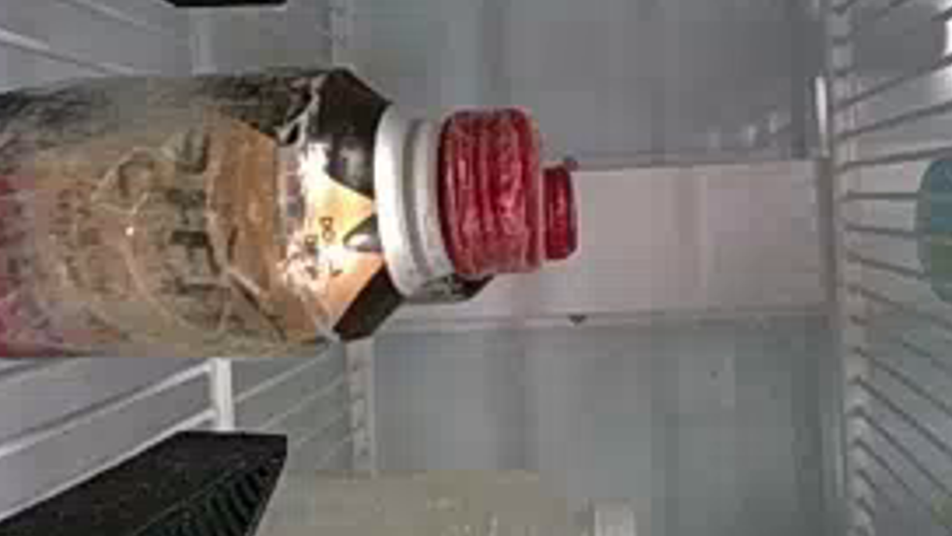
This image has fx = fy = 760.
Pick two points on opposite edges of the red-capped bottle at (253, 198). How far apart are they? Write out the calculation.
Physical size ≈ 5.9 cm
Edges: (253, 75), (253, 355)
Size in pixels = 355 - 75 = 280 px
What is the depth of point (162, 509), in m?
0.127
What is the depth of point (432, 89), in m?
0.460
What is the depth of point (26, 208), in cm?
14.8
